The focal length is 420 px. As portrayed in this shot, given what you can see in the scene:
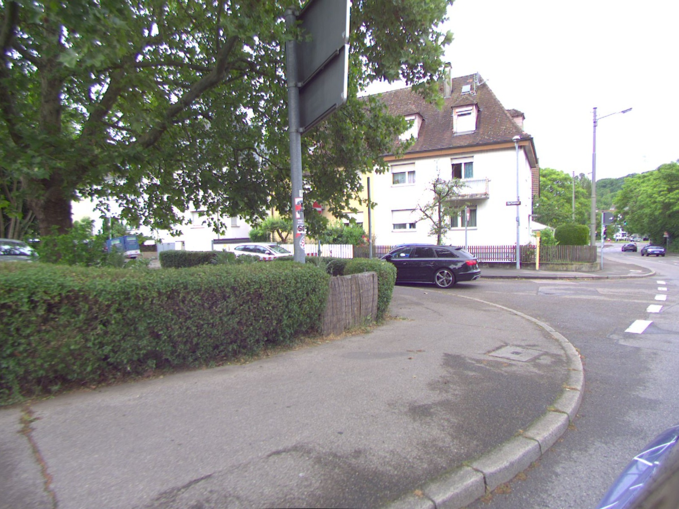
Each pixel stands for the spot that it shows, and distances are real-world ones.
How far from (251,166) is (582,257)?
1740cm

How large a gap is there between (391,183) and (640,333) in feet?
69.2

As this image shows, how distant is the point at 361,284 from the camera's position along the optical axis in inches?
268

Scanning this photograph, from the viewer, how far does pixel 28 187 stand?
662 centimetres

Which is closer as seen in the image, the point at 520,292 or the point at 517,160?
the point at 520,292

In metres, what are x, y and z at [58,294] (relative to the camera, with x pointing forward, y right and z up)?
(3.34, -2.33, -0.32)

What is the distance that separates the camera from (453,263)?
1472 cm

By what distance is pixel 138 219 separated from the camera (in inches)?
461

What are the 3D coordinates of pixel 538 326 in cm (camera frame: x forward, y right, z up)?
(764, 345, -121)

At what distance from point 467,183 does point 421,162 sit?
506 centimetres

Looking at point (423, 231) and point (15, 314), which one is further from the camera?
point (423, 231)

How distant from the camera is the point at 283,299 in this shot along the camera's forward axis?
199 inches

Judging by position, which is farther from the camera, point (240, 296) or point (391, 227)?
point (391, 227)

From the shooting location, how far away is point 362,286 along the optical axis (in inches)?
268

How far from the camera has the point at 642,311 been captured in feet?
32.6

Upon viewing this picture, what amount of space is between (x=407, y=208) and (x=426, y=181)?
206cm

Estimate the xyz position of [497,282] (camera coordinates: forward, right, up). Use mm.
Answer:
(16239, 5859, -994)

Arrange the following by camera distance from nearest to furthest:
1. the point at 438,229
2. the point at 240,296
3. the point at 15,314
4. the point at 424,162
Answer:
the point at 15,314 → the point at 240,296 → the point at 438,229 → the point at 424,162

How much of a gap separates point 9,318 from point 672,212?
76.4 m

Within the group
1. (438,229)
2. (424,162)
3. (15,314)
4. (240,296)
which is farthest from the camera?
(424,162)

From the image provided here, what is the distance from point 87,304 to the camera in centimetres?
366

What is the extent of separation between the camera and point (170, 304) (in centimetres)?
401

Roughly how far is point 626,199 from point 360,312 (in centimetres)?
9378
